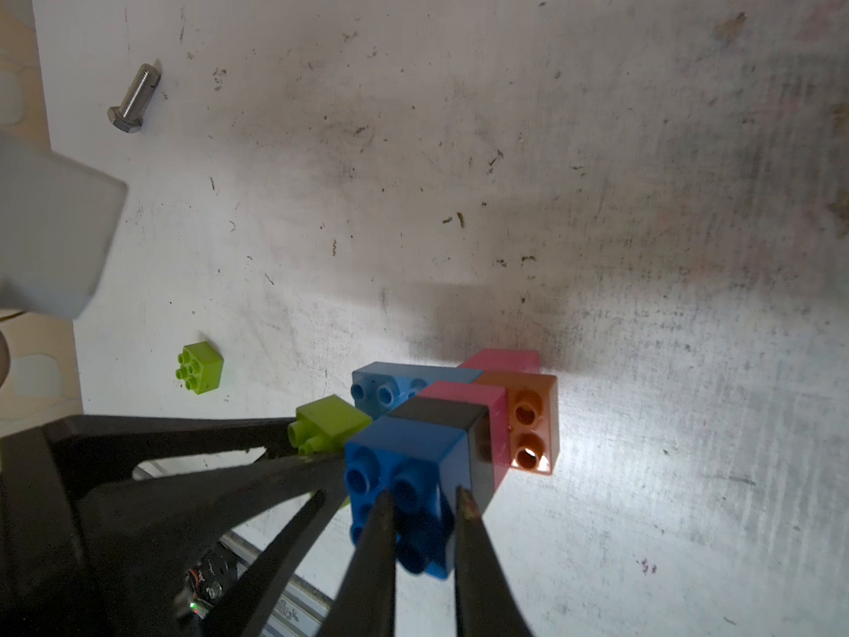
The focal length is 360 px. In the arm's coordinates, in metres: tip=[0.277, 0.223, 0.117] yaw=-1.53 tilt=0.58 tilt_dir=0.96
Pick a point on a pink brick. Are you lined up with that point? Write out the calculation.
Pink brick: pixel (491, 359)
Spot straight below the gripper: (429, 514)
Gap right in the image: about -0.015 m, ignoring height (the point only appears right of the landing spot because of the viewpoint)
Gap up in the image: about 0.017 m
Image right, in the arm's axes = (cos(yaw), sin(yaw)) = (cos(-1.53), sin(-1.53)) = (0.041, -0.999)
Image up, in the arm's axes = (-sin(yaw), cos(yaw)) = (0.999, 0.041)
Move = gap right * image right + gap up * image up = -0.015 * (0.041, -0.999) + 0.017 * (0.999, 0.041) = (0.016, 0.016) m
New position = tip + move = (0.277, 0.223) + (0.016, 0.016) = (0.293, 0.239) m
Length of the move = sqrt(0.016^2 + 0.016^2) = 0.023 m
Lined up (within 0.02 m)? 0.023 >= 0.02, so no
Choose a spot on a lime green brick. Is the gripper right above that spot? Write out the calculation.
Lime green brick: pixel (201, 363)
Spot straight below the gripper: (429, 514)
Gap right in the image: about -0.277 m
Gap up in the image: about -0.021 m, ignoring height (the point only appears above the landing spot because of the viewpoint)
Image right, in the arm's axes = (cos(yaw), sin(yaw)) = (cos(-1.53), sin(-1.53)) = (0.041, -0.999)
Image up, in the arm's axes = (-sin(yaw), cos(yaw)) = (0.999, 0.041)
Move = gap right * image right + gap up * image up = -0.277 * (0.041, -0.999) + (-0.021) * (0.999, 0.041) = (-0.032, 0.276) m
New position = tip + move = (0.277, 0.223) + (-0.032, 0.276) = (0.245, 0.499) m
Length of the move = sqrt((-0.032)^2 + 0.276^2) = 0.278 m
Lined up (within 0.02 m)? 0.278 >= 0.02, so no
